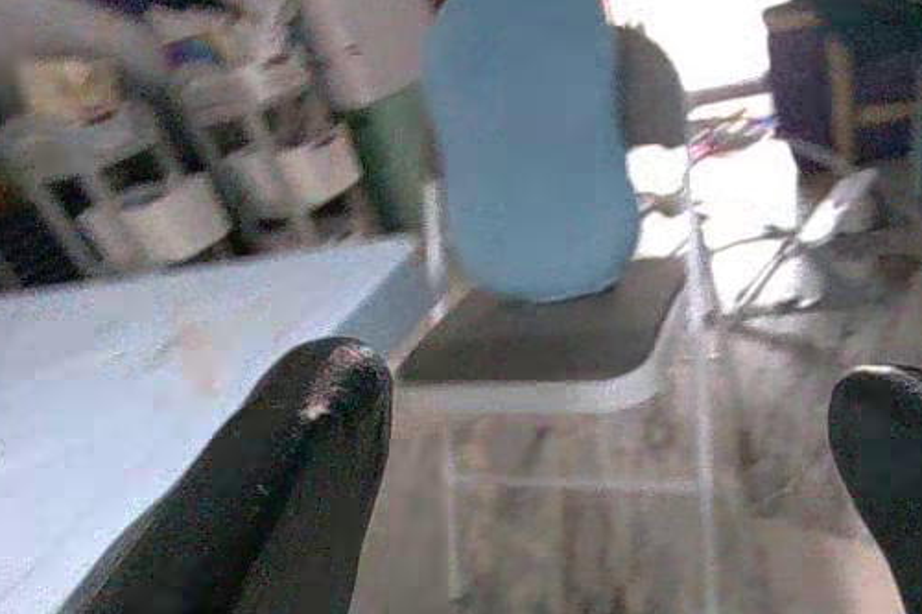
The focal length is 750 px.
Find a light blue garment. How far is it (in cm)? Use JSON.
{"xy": [519, 59], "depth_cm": 97.5}
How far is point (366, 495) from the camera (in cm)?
9.1
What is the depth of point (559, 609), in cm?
105.4
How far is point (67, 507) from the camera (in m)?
0.321
